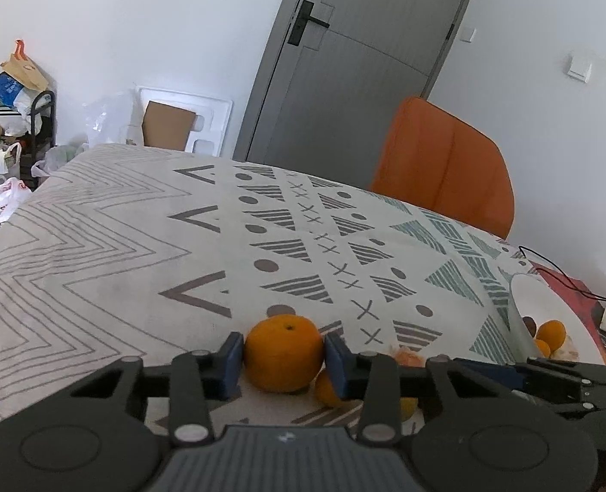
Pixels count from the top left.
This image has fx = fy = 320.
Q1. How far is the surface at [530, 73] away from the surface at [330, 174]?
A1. I get 117.5 centimeters.

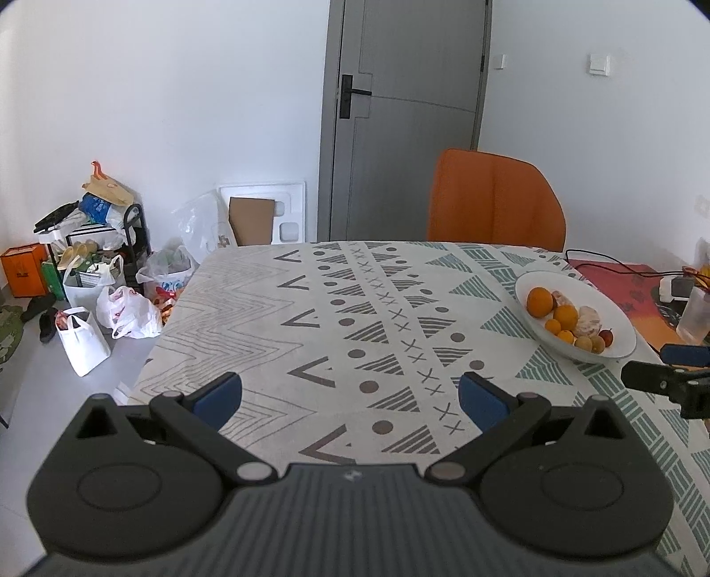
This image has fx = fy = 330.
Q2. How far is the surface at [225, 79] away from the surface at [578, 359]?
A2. I get 175.1 centimeters.

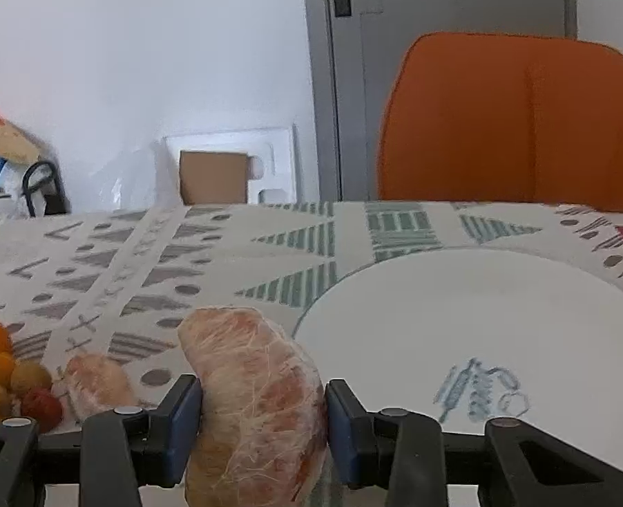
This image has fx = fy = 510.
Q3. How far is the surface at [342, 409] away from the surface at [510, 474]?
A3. I get 5.0 centimeters.

